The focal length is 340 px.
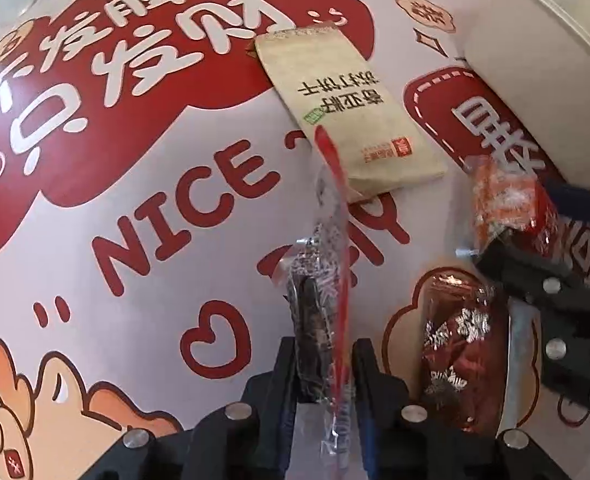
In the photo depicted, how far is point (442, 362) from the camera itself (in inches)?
4.65

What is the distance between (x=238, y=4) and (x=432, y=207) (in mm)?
201

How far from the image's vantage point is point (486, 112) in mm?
179

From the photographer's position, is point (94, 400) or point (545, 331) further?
point (94, 400)

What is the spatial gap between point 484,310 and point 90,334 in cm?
17.2

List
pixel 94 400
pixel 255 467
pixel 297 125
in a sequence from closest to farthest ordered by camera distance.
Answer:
1. pixel 255 467
2. pixel 94 400
3. pixel 297 125

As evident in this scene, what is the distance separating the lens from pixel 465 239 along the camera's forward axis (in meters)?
0.15

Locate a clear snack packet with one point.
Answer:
(322, 288)

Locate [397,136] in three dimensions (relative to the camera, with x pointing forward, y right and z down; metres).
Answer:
(0.148, 0.047, -0.049)

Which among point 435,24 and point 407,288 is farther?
point 435,24

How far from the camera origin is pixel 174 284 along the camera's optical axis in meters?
0.13

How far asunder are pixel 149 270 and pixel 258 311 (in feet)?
0.17

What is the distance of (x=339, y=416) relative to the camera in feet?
0.30

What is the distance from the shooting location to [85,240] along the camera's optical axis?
13.6cm

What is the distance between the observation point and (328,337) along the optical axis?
0.10 meters

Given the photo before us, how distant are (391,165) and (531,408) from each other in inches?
5.41

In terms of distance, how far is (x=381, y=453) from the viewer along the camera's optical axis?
6.3cm

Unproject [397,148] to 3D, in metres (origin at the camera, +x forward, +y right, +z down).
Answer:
(0.145, 0.046, -0.043)
